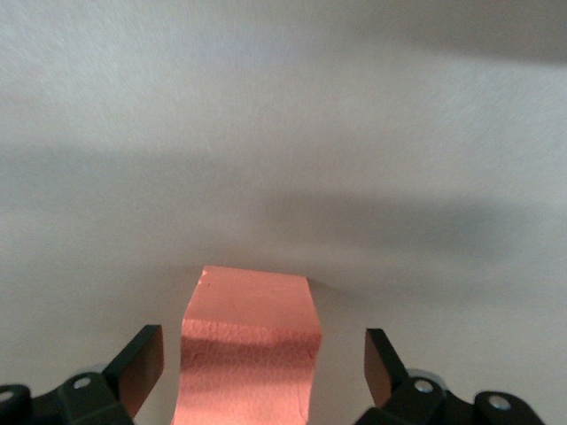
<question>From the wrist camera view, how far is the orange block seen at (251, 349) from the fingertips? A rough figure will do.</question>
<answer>Approximately 2 centimeters.</answer>
